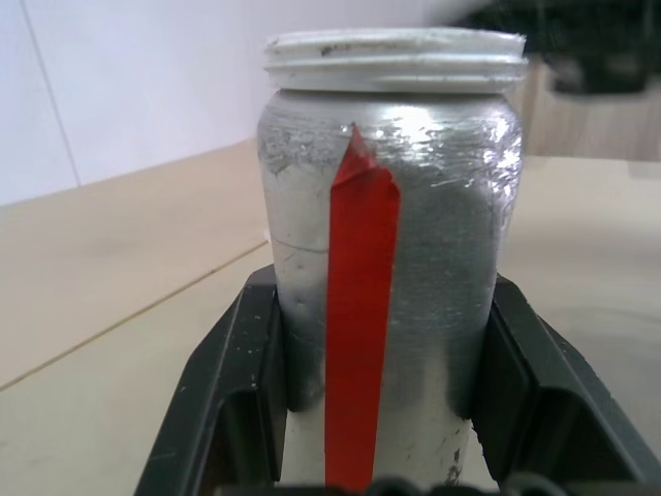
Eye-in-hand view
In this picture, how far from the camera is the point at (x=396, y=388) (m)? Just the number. 0.068
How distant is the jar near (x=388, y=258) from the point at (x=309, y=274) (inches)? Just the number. 0.6
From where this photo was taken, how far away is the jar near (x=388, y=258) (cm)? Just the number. 5.8
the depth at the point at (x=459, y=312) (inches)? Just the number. 2.6
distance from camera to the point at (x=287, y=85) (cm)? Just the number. 6.2
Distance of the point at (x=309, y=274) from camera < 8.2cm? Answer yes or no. yes
